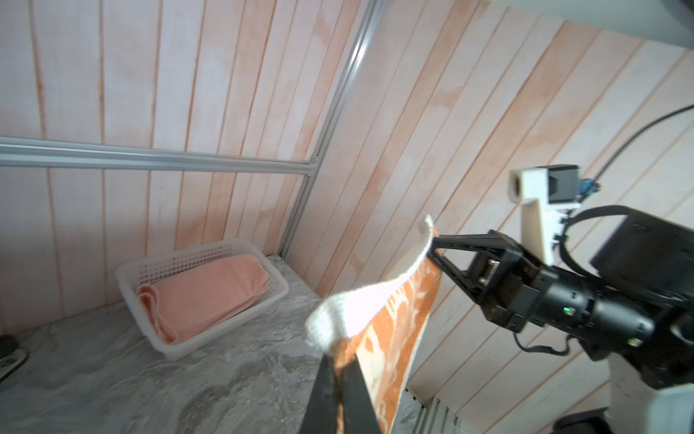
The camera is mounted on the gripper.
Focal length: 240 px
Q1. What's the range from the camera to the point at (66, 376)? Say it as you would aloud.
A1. Seventeen inches

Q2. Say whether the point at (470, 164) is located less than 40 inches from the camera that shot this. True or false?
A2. True

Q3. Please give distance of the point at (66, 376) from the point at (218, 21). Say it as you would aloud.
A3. Twenty-eight inches

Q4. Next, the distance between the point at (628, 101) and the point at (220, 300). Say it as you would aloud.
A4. Forty inches

